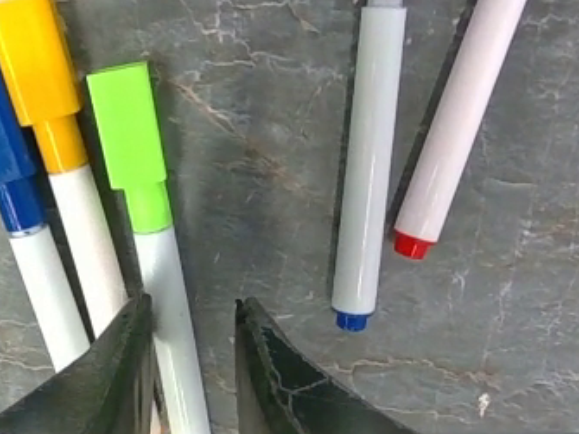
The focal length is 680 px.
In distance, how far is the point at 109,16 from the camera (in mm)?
138

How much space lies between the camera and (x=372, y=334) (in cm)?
16.8

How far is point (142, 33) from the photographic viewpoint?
14.0cm

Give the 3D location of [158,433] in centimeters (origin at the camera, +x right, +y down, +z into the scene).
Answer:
(-3.2, 5.3, 16.2)

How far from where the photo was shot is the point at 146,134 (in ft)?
0.439

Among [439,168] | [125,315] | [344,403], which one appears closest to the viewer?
[344,403]

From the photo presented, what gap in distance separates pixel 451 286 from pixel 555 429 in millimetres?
53

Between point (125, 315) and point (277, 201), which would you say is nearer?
point (125, 315)

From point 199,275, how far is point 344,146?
0.145ft

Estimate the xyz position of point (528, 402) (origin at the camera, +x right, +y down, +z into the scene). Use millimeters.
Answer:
(61, 48, 181)

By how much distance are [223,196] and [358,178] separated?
0.098 ft

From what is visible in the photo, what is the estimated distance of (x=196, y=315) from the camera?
0.521 feet

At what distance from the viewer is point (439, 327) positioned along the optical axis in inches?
6.72

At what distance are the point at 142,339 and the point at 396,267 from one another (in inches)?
2.73

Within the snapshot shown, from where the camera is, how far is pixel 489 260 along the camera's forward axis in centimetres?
16.8

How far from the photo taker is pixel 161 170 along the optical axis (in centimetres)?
13.7

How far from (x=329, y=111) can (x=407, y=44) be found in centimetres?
2.2

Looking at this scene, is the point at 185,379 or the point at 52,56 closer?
the point at 52,56

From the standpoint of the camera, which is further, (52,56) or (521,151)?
(521,151)

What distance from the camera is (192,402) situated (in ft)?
0.514

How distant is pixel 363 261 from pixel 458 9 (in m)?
0.058

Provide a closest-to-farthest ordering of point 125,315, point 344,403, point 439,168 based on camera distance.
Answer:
point 344,403 → point 125,315 → point 439,168

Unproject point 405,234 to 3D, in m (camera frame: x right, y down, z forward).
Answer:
(0.025, 0.004, 0.153)
